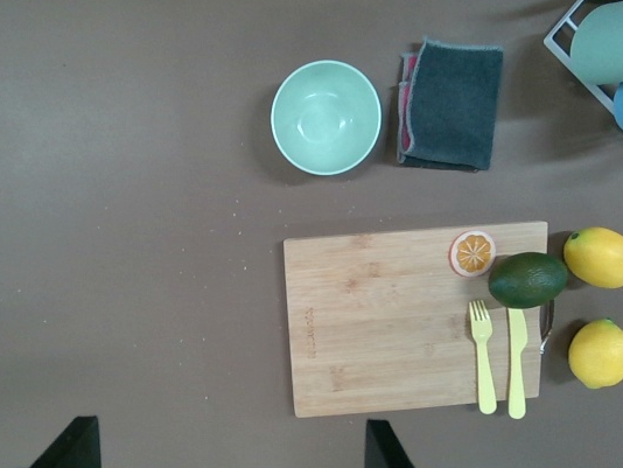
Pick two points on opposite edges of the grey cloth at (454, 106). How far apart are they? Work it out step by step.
Real size ≈ 10.8 cm
Opposite edges: (407, 102), (496, 110)
Size in the image = √((496 - 407)² + (110 - 102)²) = 89 px
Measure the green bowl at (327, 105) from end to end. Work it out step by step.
Real size ≈ 12.0 cm
Opposite edges: (326, 61), (326, 174)
Size in the image = 174 - 61 = 113 px
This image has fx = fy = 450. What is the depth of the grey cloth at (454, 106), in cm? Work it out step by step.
Distance = focal length × real size / size in the image = 450 × 10.8 / 89 = 54.6 cm
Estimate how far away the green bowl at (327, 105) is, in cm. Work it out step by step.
Distance = focal length × real size / size in the image = 450 × 12.0 / 113 = 47.8 cm
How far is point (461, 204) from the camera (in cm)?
55.8
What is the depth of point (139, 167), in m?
0.545
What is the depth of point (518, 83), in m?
0.533
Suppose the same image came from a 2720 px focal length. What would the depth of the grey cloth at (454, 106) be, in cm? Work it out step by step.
Distance = focal length × real size / size in the image = 2720 × 10.8 / 89 = 330.1 cm
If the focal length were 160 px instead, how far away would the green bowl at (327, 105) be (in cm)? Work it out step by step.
Distance = focal length × real size / size in the image = 160 × 12.0 / 113 = 17.0 cm
